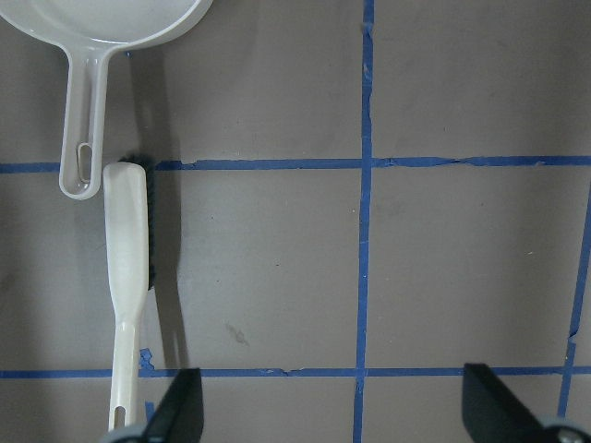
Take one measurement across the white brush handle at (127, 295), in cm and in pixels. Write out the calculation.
Real size ≈ 24.8 cm
Edge pixels: (125, 162), (130, 423)
Apparent size = √((130 - 125)² + (423 - 162)²) = 261 px
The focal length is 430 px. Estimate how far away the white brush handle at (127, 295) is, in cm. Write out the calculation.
Distance from the camera = focal length · real size / apparent size = 430 · 24.8 / 261 = 40.9 cm
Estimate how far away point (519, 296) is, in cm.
46.9
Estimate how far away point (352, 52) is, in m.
0.42
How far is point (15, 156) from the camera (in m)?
0.44
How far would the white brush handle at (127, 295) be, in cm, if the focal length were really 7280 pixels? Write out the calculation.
Distance from the camera = focal length · real size / apparent size = 7280 · 24.8 / 261 = 691.7 cm
